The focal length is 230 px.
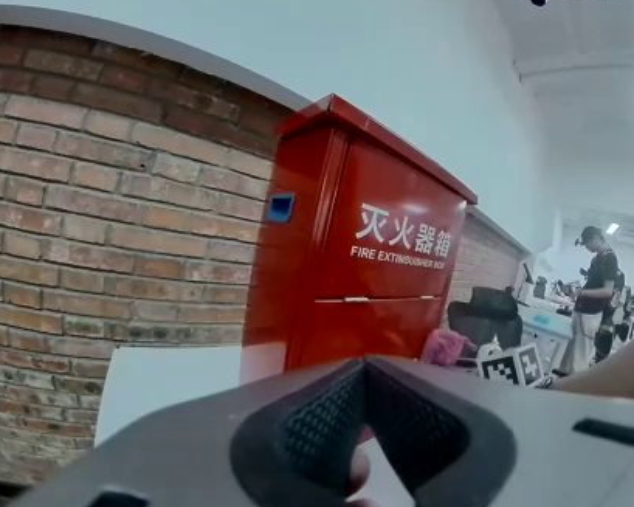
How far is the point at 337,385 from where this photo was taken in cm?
8.9

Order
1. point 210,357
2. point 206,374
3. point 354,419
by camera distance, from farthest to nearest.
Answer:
point 210,357
point 206,374
point 354,419

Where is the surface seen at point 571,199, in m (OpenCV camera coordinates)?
(3.532, -0.747, 2.067)

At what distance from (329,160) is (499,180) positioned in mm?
1537

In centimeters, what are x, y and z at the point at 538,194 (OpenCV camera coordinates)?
(260.3, -69.5, 196.8)

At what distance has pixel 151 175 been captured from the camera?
49.5 centimetres

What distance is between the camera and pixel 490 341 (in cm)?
102.9

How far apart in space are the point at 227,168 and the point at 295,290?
1.491 ft

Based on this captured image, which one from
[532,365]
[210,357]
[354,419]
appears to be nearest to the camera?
[354,419]

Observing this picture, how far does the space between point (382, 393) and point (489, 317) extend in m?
1.405

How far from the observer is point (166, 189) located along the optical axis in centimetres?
52.0

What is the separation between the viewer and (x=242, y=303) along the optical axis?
2.200 feet

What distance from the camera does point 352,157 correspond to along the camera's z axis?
0.250 metres

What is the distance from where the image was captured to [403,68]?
0.617 m

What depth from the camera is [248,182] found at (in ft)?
2.020

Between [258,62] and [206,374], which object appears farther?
[206,374]

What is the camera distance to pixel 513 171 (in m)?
1.324

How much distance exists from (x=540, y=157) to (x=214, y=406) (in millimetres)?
3389

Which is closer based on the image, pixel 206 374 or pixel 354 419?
pixel 354 419

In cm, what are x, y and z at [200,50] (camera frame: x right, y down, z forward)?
(-25.1, -39.4, 36.4)

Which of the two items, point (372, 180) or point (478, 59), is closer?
point (372, 180)

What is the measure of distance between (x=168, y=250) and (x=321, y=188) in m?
0.483

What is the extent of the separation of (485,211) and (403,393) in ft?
4.720
